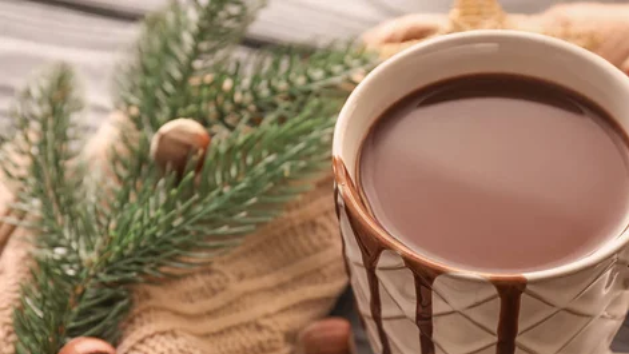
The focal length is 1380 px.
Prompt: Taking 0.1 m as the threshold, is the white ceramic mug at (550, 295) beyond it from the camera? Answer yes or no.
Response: Yes.

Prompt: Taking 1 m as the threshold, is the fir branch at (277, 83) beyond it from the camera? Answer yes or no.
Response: No.

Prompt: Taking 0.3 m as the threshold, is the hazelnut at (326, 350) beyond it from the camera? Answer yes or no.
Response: Yes.

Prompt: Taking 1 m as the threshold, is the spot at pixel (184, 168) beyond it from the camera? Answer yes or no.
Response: No.

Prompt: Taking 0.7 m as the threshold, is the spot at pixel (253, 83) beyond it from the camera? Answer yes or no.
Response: No.

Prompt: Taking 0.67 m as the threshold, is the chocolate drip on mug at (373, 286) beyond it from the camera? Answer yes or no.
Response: No.

